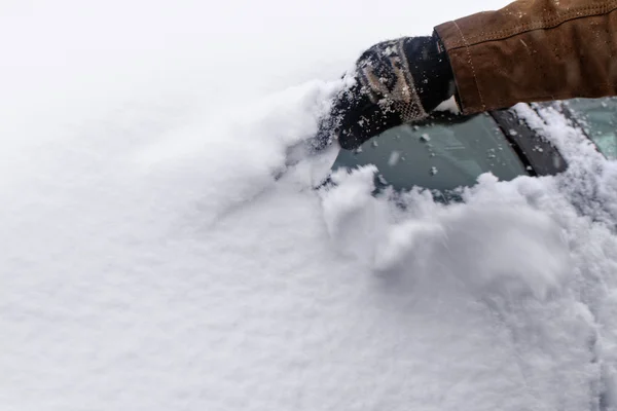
Prompt: Estimate, in the real 3D scene, the distance from the glove cuff at x=429, y=70 to the jacket cuff at x=462, y=68.
A. 0.043 meters B. 0.088 meters C. 0.177 meters
Response: A

Prompt: Estimate the camera's range to the jacket cuff at x=462, y=68.
A. 1.945 meters B. 0.999 meters
Response: B

Prompt: What's the range from the camera to the spot at x=238, y=254?
A. 0.521 meters B. 1.006 meters
Response: B

Prompt: Which of these two is further from the camera: the spot at x=226, y=307, the spot at x=13, y=74?
A. the spot at x=13, y=74 B. the spot at x=226, y=307
Response: A

Prompt: Please report the distance between the lens and the knit glove at x=389, y=89.
A. 0.292 meters B. 1.024 meters C. 0.674 meters D. 0.444 meters
Response: B

Prompt: What's the distance from my viewpoint to the glove cuff at x=429, y=70?
A. 0.658 meters B. 1.008 meters
Response: B

Prompt: Work out how far the spot at x=238, y=254 is from the knit glove at x=389, y=89.
A. 0.304 meters B. 0.588 meters
Response: A

Prompt: How far does the camera sit from the spot at x=13, y=119?
A. 2.140 meters B. 4.084 meters C. 1.121 meters
Response: C

